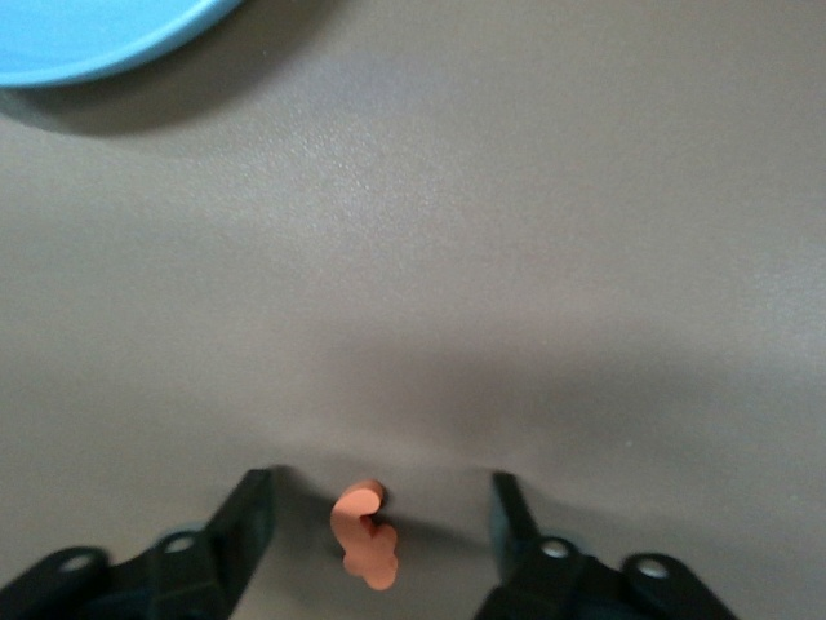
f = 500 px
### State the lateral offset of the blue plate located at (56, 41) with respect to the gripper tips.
The horizontal offset in the image from the tool tip to the blue plate located at (56, 41) is 0.097 metres left.

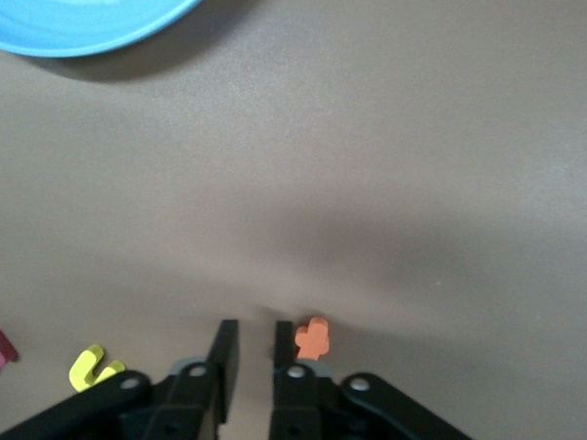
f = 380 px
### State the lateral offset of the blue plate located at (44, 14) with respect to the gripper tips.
The horizontal offset in the image from the tool tip to the blue plate located at (44, 14) is 0.100 metres left.

